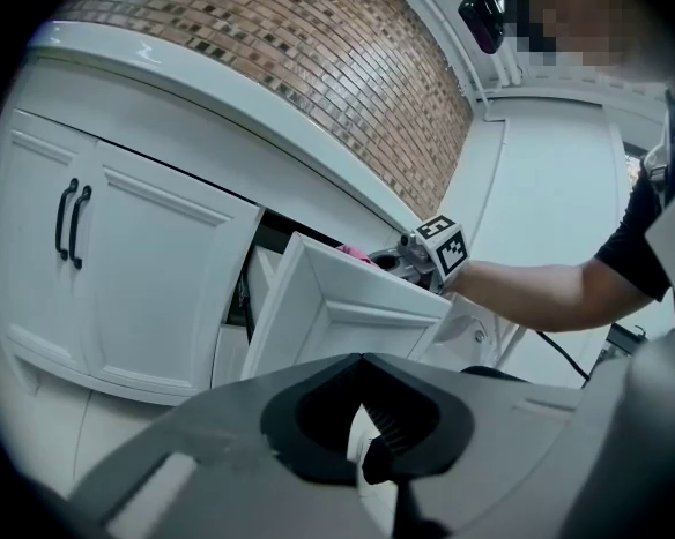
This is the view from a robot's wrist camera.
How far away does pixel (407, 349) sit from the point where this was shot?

About 24.8 cm from the camera.

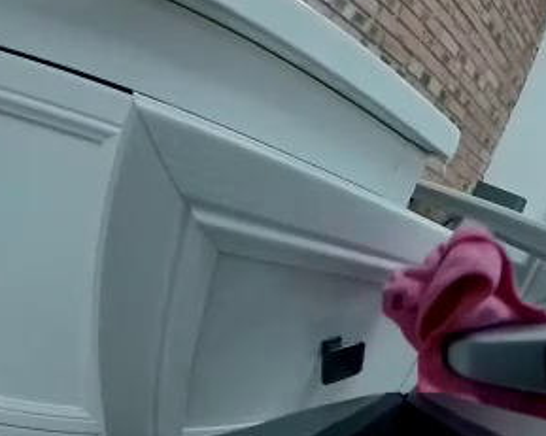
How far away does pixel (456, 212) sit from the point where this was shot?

About 64.1 cm from the camera.

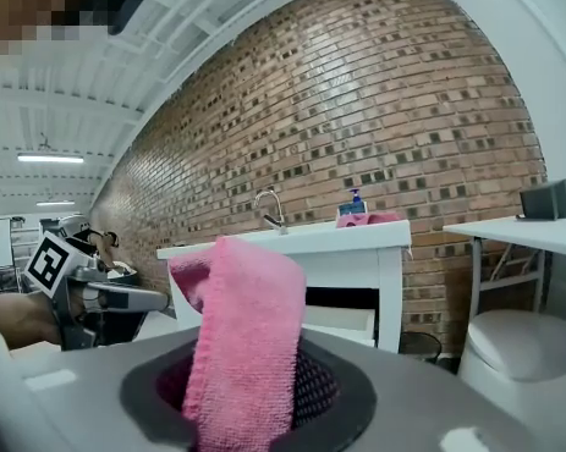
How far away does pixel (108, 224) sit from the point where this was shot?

About 306.1 cm from the camera.

